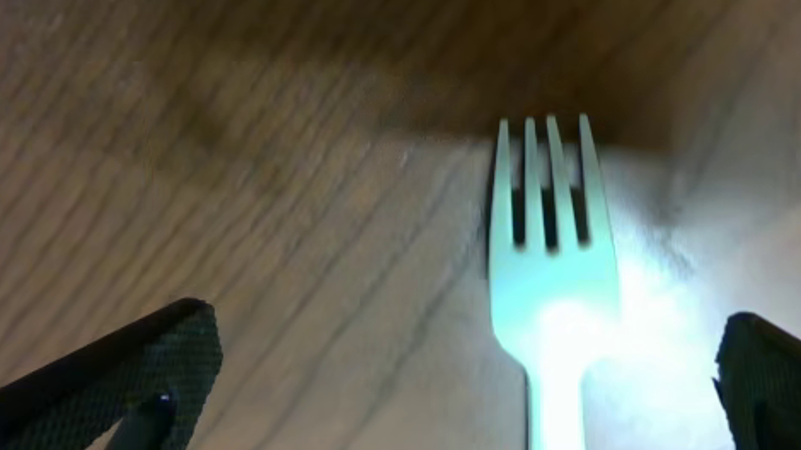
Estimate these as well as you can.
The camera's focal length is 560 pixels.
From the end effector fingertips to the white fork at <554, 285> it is 2.2cm.
